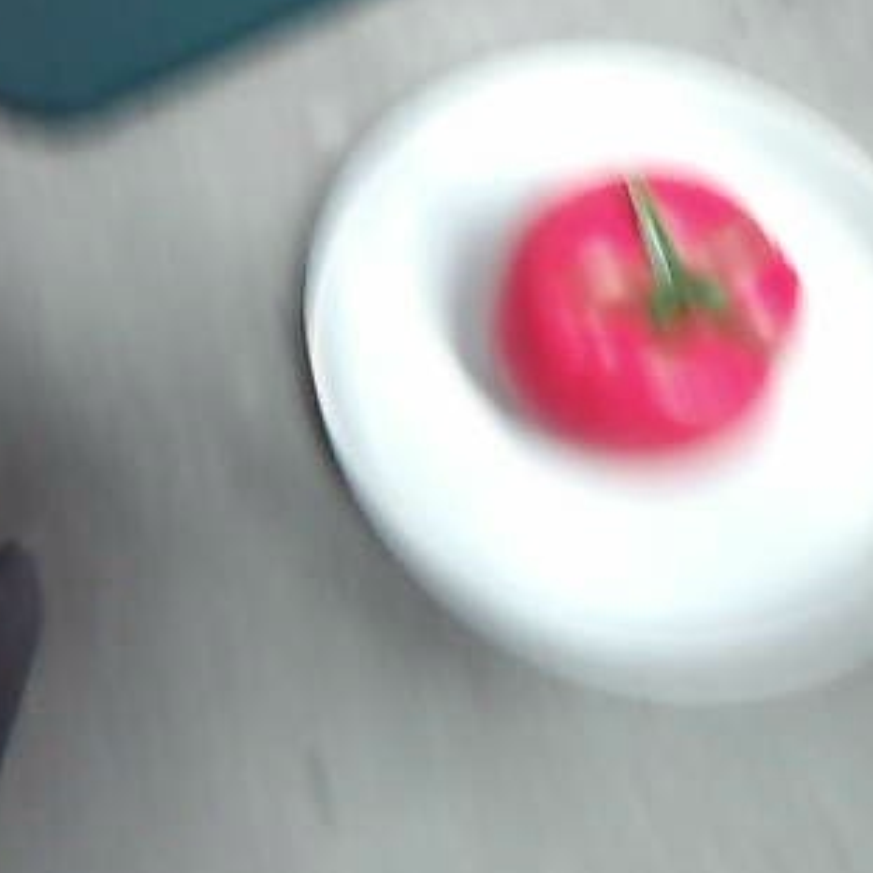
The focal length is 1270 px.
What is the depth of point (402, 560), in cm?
32.1
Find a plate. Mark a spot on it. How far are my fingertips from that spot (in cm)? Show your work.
Where the fingertips would meet: pixel (525, 571), depth ≈ 12.3 cm
Plate: pixel (442, 436), depth ≈ 33.6 cm
Forward = object depth − fingertip depth = 33.6 − 12.3 = 21.3 cm
Right of the fingertips ≈ -2.0 cm
Down from the fingertips ≈ 1.6 cm
Total distance = √(forward² + right² + down²) = √(21.3² + (-2.0)² + 1.6²) = 21.5 cm
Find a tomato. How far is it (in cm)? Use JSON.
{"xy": [655, 310], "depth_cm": 30.6}
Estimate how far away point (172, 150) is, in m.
0.37
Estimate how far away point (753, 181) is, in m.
0.40
